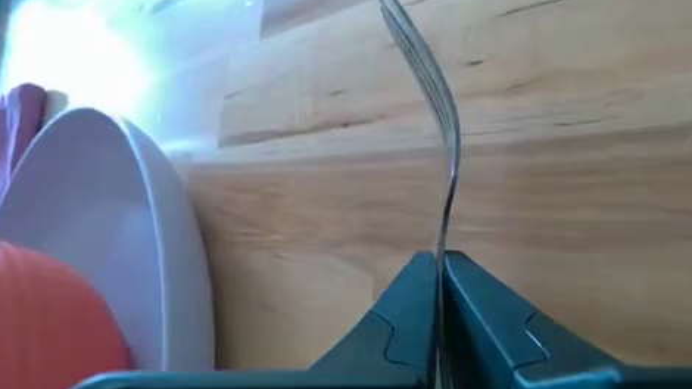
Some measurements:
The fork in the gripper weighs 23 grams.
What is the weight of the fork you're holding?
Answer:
23 grams
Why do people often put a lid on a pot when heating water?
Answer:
A lid keeps the heat in, so the water boils sooner.
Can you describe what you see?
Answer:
My dark gripper is holding a silver fork over a wooden surface, with a pale, curved dish and a rounded red-orange object at the left.
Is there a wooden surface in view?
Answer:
Yes, a wooden surface with visible grain fills much of the view.
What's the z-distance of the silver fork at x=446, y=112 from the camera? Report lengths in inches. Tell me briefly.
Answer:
Depth: 5.7 inches.
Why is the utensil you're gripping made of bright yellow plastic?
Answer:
It isn't; it's silver-coloured and looks metal.
